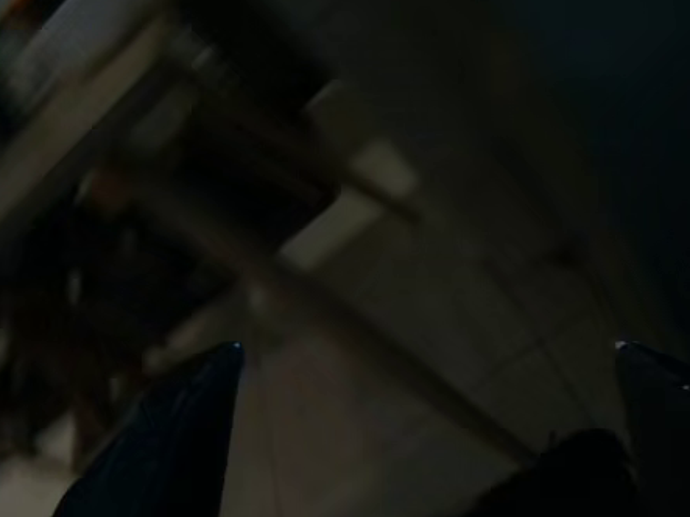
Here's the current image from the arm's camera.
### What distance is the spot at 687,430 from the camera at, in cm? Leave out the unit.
8.1

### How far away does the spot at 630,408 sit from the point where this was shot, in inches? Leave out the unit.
3.9

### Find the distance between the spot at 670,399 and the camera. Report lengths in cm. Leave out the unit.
8.8

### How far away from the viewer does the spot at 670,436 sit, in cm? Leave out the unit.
8.6

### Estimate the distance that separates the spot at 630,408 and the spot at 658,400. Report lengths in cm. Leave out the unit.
1.0

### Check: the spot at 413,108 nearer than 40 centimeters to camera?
No

